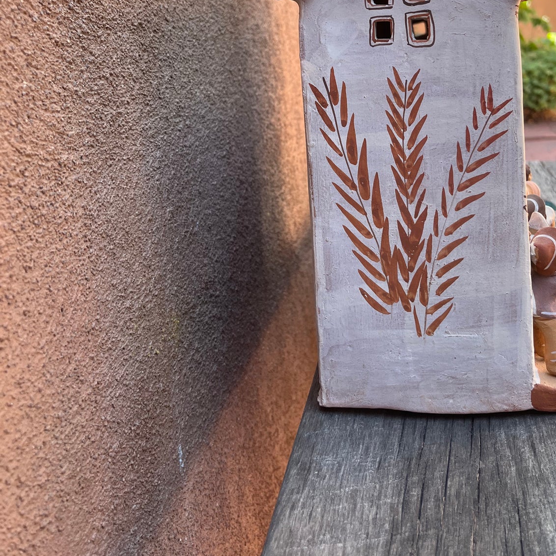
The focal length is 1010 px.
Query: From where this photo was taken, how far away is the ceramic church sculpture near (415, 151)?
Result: Approx. 0.53 m.
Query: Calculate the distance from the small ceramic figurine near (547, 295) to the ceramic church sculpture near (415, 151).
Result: Approx. 0.12 m.
